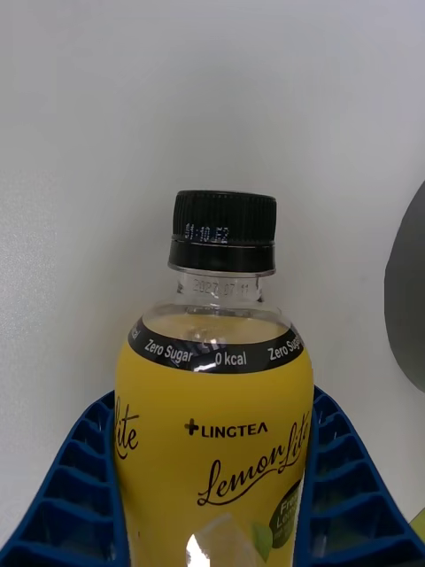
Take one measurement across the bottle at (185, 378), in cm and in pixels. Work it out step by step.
True span ~ 6.4 cm
Edges: (116, 378), (312, 378)
Span in the image = 312 - 116 = 196 px
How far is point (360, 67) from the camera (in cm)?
15.0
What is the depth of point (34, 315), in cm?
12.7
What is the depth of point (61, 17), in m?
0.112
